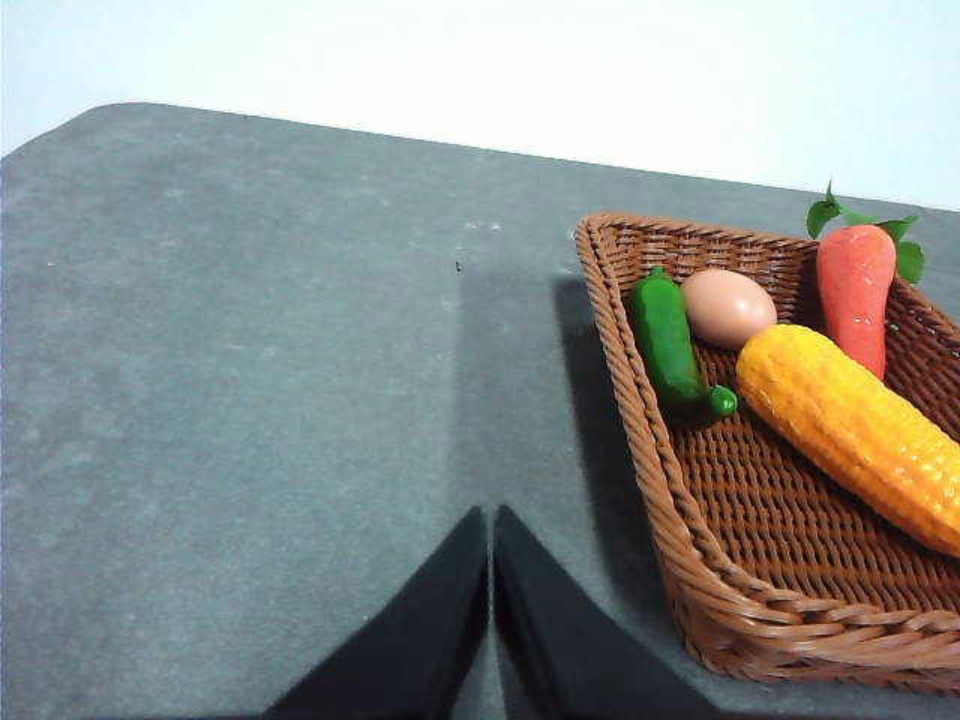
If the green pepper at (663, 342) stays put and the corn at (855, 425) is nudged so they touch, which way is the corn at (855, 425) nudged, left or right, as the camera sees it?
Left
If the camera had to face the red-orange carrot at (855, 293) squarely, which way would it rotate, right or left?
Right
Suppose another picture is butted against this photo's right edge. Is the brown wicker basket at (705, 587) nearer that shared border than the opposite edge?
Yes
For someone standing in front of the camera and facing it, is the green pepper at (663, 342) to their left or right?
Left
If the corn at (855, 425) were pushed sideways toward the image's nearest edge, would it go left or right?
Right
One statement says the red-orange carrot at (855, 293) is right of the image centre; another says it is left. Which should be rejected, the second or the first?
The second
